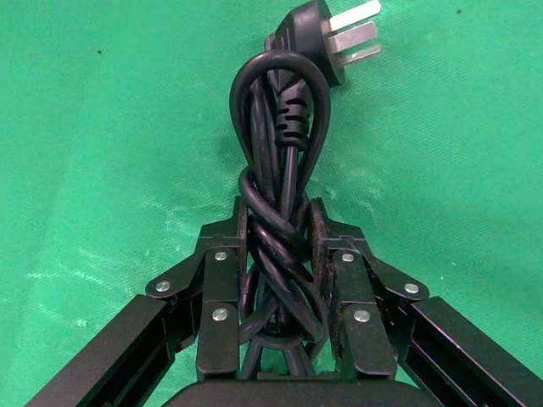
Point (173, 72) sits 0.176 m from the camera.
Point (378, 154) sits 0.175 m from the camera.
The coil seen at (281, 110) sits 0.143 m from the camera.
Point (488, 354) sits 0.088 m from the camera.
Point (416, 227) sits 0.176 m from the camera.
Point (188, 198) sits 0.180 m from the camera.
